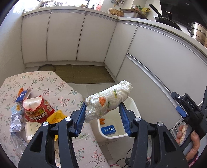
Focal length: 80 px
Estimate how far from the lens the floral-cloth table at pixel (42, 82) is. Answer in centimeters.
34.0 cm.
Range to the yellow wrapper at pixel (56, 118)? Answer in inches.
9.1 in.
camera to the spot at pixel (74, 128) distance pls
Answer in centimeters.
6.4 cm.
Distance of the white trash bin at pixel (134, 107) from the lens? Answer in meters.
0.402 m.
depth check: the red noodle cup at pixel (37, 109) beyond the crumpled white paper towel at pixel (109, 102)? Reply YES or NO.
YES.
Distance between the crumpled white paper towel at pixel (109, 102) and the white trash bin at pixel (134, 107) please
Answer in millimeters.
360 mm.
